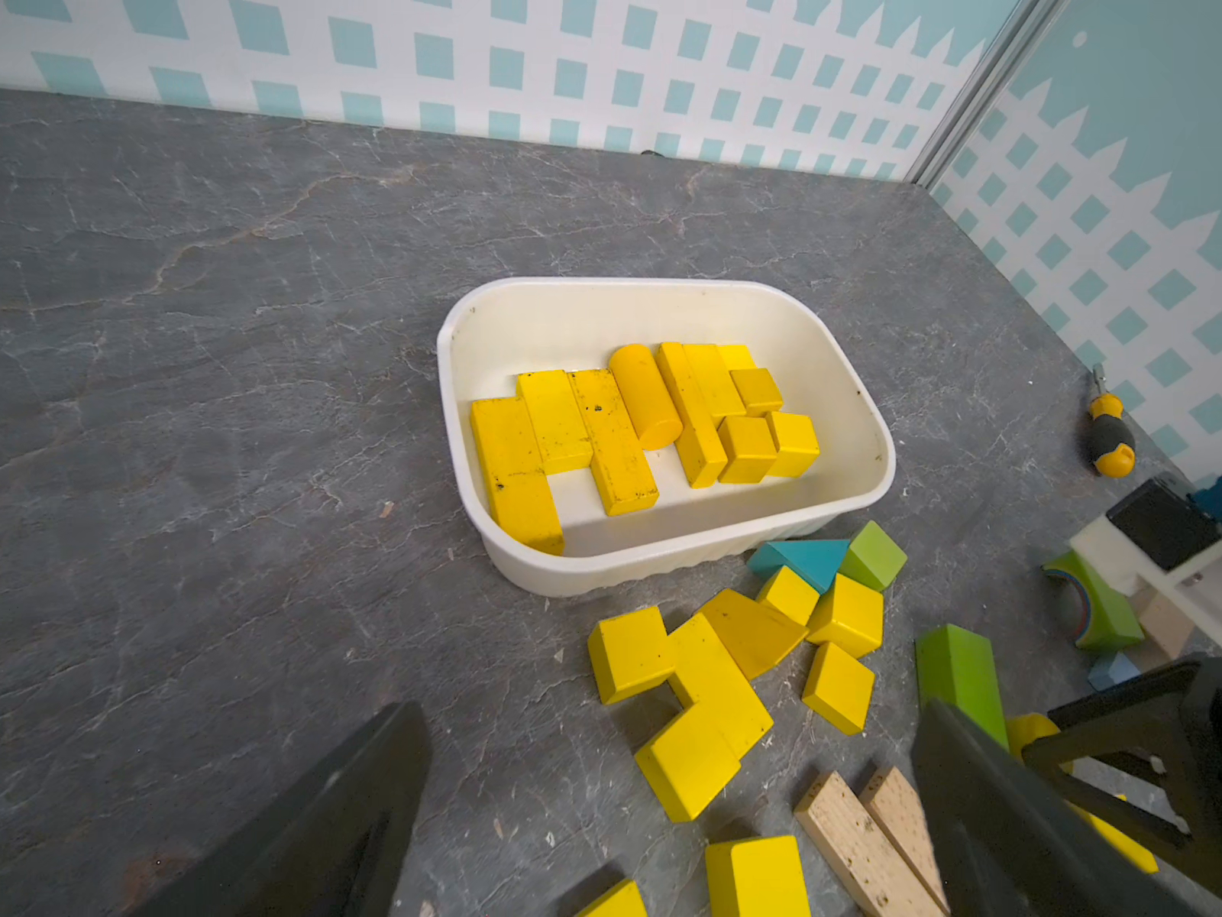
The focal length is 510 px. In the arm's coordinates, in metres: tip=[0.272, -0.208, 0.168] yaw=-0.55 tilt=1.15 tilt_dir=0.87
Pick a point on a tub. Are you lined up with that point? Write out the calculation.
Tub: pixel (473, 333)
Going straight down, the gripper lands at: (551, 809)
Gap right in the image ≈ -0.073 m
Gap up in the image ≈ 0.193 m
Image right, in the arm's axes = (cos(yaw), sin(yaw)) = (cos(-0.55), sin(-0.55)) = (0.853, -0.523)
Image up, in the arm's axes = (-sin(yaw), cos(yaw)) = (0.523, 0.853)
Move = gap right × image right + gap up × image up = -0.073 × (0.853, -0.523) + 0.193 × (0.523, 0.853) = (0.039, 0.203) m
New position = tip + move = (0.272, -0.208) + (0.039, 0.203) = (0.311, -0.005) m
Length of the move = √(0.039² + 0.203²) = 0.207 m
Lined up (within 0.02 m)? 0.207 ≥ 0.02, so no
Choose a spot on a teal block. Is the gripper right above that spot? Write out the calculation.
Teal block: pixel (800, 556)
Going straight down, the gripper lands at: (551, 809)
Gap right in the image ≈ 0.120 m
Gap up in the image ≈ 0.111 m
Image right, in the arm's axes = (cos(yaw), sin(yaw)) = (cos(-0.55), sin(-0.55)) = (0.853, -0.523)
Image up, in the arm's axes = (-sin(yaw), cos(yaw)) = (0.523, 0.853)
Move = gap right × image right + gap up × image up = 0.120 × (0.853, -0.523) + 0.111 × (0.523, 0.853) = (0.160, 0.032) m
New position = tip + move = (0.272, -0.208) + (0.160, 0.032) = (0.432, -0.176) m
Length of the move = √(0.160² + 0.032²) = 0.163 m
Lined up (within 0.02 m)? 0.163 ≥ 0.02, so no
